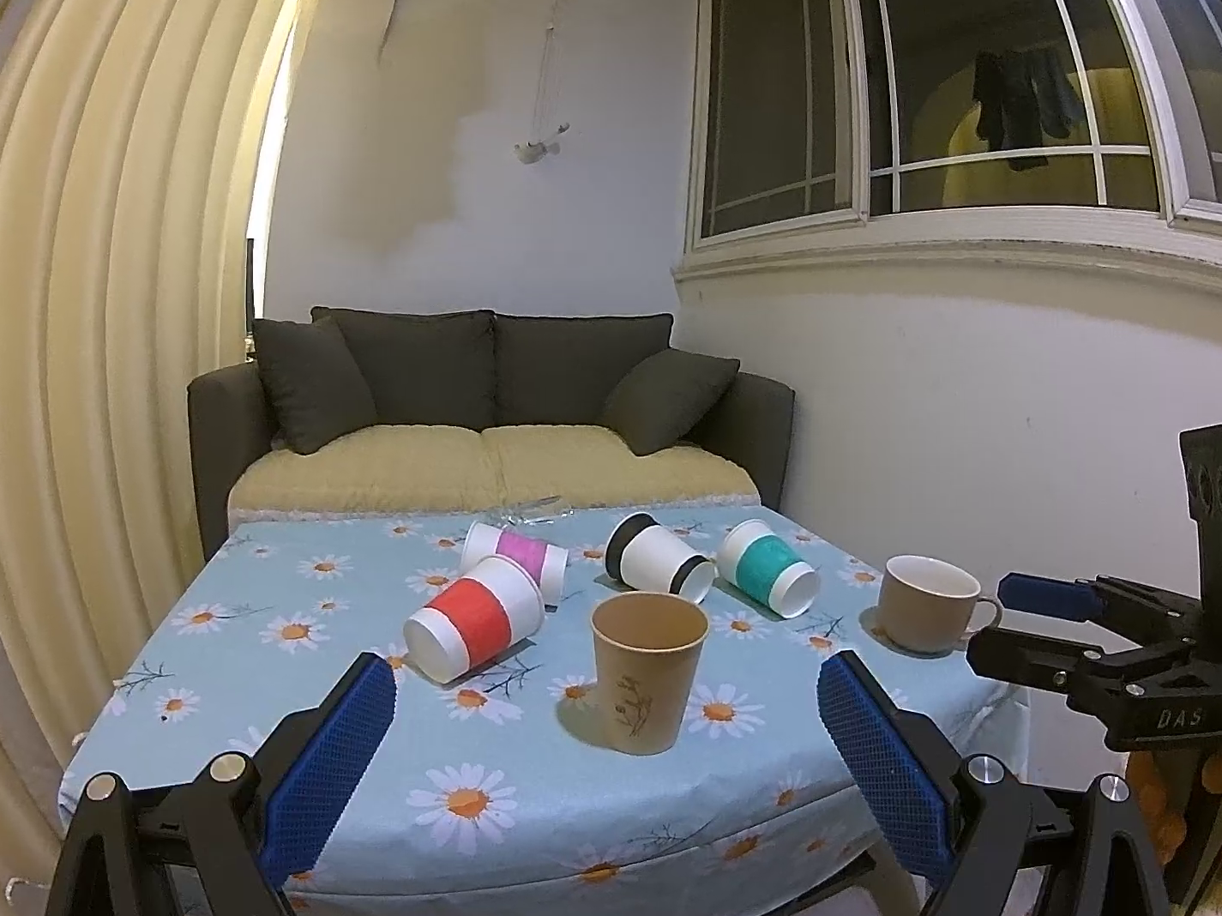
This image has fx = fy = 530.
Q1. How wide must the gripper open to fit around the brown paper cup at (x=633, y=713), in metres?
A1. 0.06 m

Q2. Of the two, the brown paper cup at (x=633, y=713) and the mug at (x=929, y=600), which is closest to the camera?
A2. the brown paper cup

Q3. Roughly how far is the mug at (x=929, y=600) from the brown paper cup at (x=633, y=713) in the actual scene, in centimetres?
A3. 29 cm

